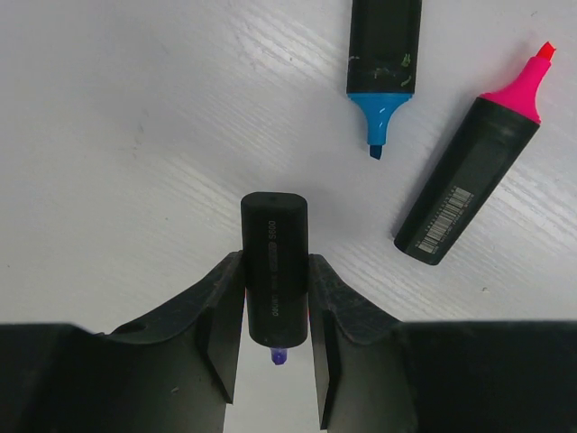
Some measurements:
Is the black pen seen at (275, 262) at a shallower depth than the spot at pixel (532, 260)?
yes

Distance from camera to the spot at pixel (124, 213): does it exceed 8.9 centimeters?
yes

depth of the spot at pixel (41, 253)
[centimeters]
Around 20.1 centimeters.

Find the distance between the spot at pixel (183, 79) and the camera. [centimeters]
The depth is 16.2 centimeters.

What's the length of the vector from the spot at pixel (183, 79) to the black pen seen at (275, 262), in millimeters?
My estimate is 95 millimeters.

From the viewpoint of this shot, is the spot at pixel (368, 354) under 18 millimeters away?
no

